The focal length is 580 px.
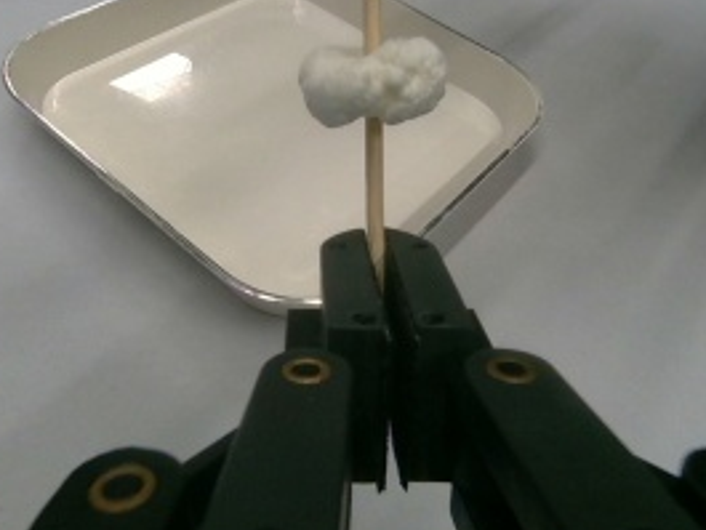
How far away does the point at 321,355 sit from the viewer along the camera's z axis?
7.1 centimetres

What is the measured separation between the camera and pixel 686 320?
0.627 feet

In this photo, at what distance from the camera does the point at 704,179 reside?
23.7 cm

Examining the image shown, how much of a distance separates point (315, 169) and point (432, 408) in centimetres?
13.7

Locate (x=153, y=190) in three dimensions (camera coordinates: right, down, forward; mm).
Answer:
(-64, -24, 180)

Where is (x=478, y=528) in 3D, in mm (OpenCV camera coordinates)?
(14, 29, 67)

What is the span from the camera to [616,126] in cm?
25.0

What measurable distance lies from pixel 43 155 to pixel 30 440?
9.7cm

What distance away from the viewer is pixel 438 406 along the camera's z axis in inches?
2.87

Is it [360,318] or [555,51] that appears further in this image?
[555,51]

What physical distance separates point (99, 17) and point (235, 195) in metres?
0.09

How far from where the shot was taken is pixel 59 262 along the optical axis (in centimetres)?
16.1

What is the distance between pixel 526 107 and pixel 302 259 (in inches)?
4.32

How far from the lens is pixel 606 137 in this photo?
243 mm

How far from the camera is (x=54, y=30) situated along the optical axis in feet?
0.64

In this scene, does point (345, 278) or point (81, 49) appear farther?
point (81, 49)

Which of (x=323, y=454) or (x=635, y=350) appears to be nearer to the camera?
(x=323, y=454)

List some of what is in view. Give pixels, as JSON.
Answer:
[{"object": "thin wooden skewer", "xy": [374, 177]}]
